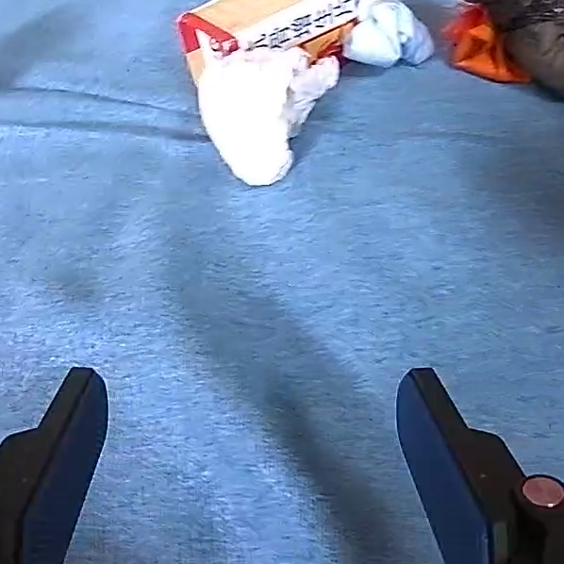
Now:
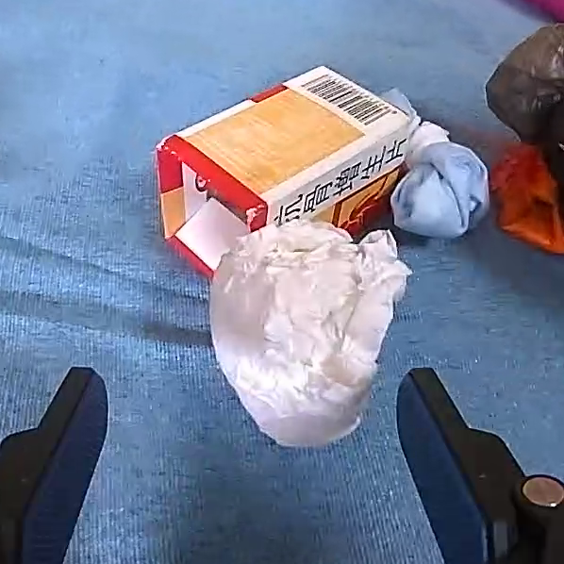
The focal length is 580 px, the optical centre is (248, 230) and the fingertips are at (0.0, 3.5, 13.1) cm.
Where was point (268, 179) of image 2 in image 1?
[240, 26]
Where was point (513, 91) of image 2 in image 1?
out of view
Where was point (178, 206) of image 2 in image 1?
[199, 61]
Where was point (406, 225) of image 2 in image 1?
[351, 55]
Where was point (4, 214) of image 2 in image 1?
[85, 81]
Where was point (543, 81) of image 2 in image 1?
out of view
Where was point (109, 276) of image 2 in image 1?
[155, 109]
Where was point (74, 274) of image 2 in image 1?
[132, 110]
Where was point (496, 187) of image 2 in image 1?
[446, 34]
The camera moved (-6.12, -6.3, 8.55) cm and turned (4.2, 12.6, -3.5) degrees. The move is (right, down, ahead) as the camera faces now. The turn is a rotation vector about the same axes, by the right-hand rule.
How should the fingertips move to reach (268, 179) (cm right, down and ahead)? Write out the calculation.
Match in image 1: (240, 26)
Lens distortion: small
Corrected for the turn = (240, 26) rotated by (-4.2, -12.6, 3.5) degrees = (123, 64)
Shift in x = 123 − 268 = -145 px
Pixels from centre = 123 − 248 = -125 px
Depth = (focal length × move right − pixels from centre × move ahead) / shift = (580 × (-6.12) − (-125) × 8.55) / (-145) = (-3549.6 − (-1068.75)) / (-145) = -2480.85 / (-145) = 17.1 cm
Right of the camera = (x − centre x) × depth / focal length = (268 − 248) × 17.1 / 580 = 0.6 cm
Down from the camera = (y − centre y) × depth / focal length = (179 − 230) × 17.1 / 580 = -1.5 cm
From the fingertips = (right, down, depth) − fingertips = (0.6, -1.5, 17.1) − (0.0, 3.5, 13.1) = (0.6, -5.0, 4.0) cm
Between the fingers? no
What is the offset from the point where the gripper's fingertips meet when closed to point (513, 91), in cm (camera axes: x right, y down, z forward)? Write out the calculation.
Match in image 1: out of view, so can't triangulate
Depth ≈ 21.6 cm
Right of the camera ≈ 10.9 cm
Down from the camera ≈ -5.8 cm
From the fingertips = (right, down, depth) − fingertips = (10.9, -5.8, 21.6) − (0.0, 3.5, 13.1) = (10.9, -9.3, 8.5) cm
Between the fingers? no
